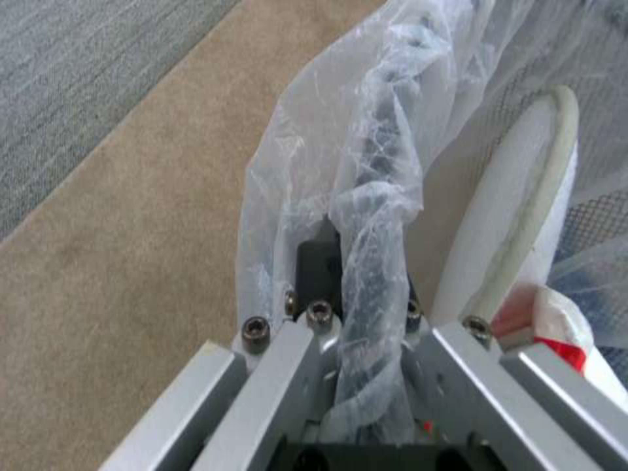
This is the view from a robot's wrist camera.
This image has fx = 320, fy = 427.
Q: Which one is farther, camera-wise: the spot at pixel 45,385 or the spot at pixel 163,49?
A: the spot at pixel 163,49
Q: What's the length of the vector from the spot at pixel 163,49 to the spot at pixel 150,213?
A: 29.9 centimetres
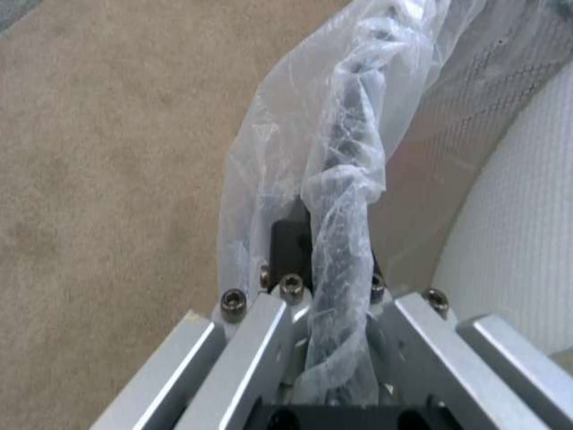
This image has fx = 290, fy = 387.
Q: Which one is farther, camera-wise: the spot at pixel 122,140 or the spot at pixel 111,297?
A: the spot at pixel 122,140
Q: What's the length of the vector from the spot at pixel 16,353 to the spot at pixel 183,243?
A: 21.3 centimetres
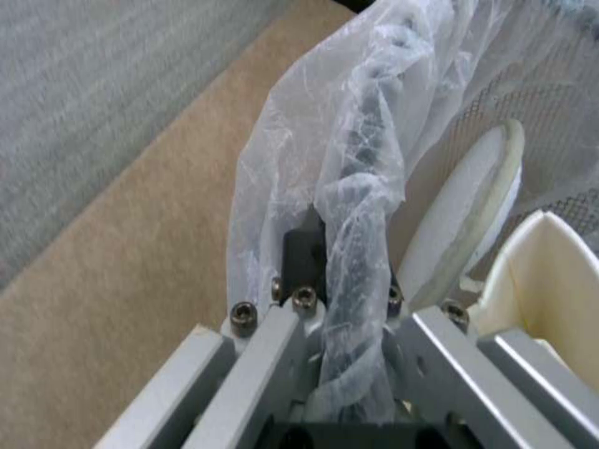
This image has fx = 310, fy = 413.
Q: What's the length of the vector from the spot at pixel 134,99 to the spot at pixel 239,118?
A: 20.6 centimetres
